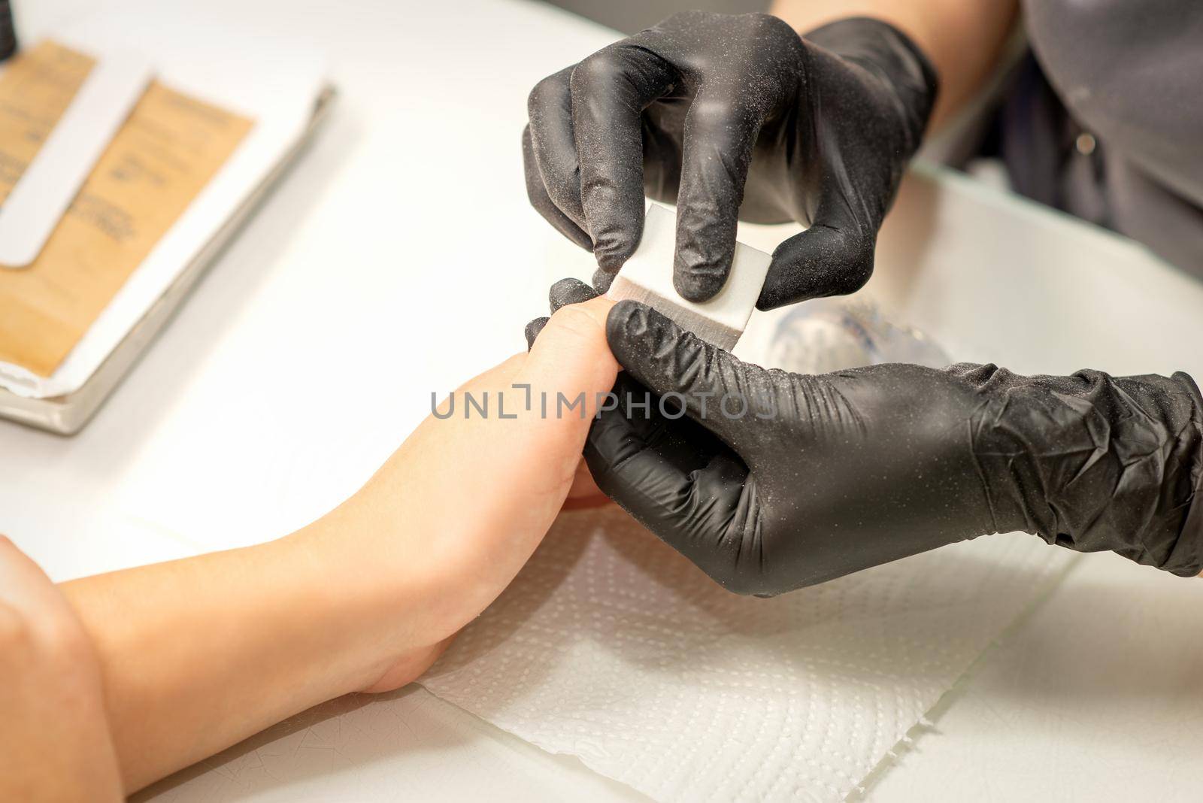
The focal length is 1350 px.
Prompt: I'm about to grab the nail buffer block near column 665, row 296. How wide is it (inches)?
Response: 1.1 inches

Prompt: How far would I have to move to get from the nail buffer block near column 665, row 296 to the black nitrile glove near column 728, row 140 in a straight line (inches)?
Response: It comes to 1.9 inches.

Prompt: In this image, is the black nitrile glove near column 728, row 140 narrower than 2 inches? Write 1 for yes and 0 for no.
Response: 0

